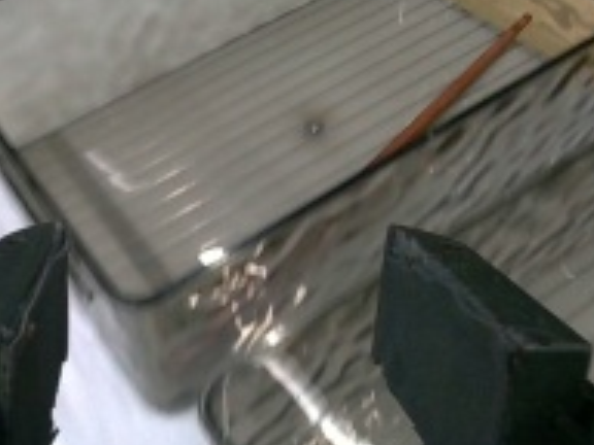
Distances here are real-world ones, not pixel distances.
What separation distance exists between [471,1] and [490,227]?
0.678ft

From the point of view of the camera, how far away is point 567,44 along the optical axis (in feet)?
1.129

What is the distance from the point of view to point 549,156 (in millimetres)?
287

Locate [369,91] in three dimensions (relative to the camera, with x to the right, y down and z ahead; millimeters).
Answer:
(32, -61, 324)

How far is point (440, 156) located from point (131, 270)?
12.2 centimetres

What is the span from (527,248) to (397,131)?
8.7 cm

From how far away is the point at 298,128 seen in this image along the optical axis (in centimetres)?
30.8

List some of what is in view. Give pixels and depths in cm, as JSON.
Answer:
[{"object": "brown chopstick", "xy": [450, 88], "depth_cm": 32.5}]

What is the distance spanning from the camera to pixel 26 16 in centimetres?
25.8

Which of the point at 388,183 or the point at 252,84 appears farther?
the point at 252,84

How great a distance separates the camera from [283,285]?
0.665 ft

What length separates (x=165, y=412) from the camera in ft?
0.736

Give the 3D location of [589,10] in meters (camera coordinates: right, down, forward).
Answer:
(0.128, -0.095, 0.333)

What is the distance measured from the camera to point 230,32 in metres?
0.341

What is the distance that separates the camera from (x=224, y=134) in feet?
0.999

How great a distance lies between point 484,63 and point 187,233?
0.164 m

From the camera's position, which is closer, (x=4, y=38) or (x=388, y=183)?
(x=388, y=183)

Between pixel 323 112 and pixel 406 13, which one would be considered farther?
pixel 406 13
